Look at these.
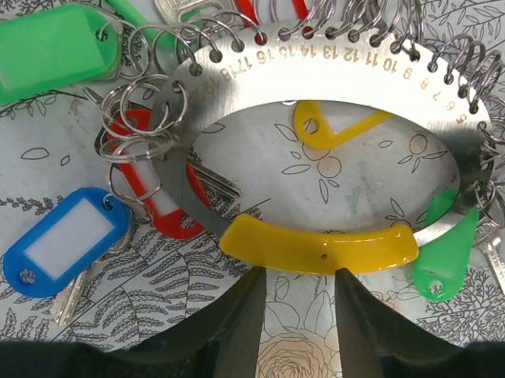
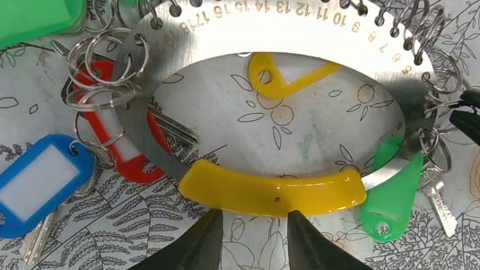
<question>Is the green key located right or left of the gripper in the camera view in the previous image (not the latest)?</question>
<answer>Left.</answer>
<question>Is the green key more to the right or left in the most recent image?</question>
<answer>Left.</answer>
